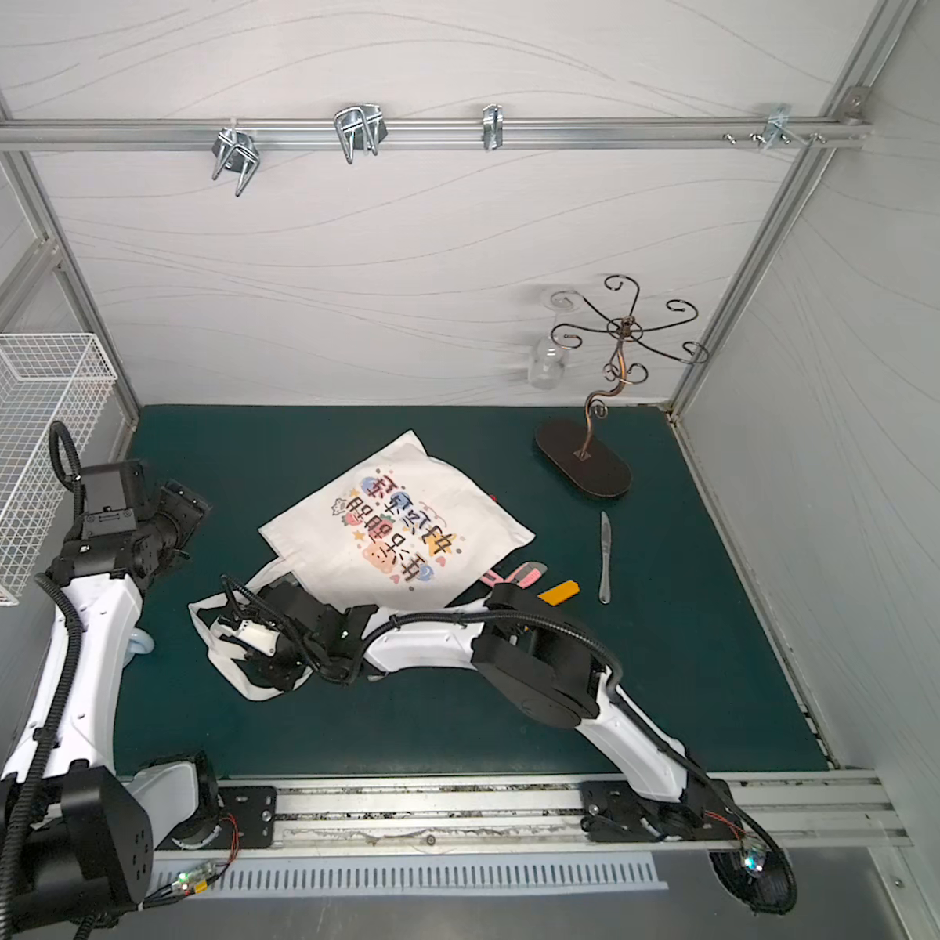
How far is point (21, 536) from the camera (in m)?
0.61
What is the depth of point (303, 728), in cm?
84.1
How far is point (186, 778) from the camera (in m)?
0.64
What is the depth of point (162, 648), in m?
0.88
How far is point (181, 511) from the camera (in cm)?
72.4
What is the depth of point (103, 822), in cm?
43.2
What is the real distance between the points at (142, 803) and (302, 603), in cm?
26.7
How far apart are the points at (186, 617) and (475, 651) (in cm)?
54.9
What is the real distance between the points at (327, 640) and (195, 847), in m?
0.31
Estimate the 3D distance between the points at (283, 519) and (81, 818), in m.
0.68
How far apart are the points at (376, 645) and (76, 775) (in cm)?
33.2
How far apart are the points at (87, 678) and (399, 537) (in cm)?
61.4
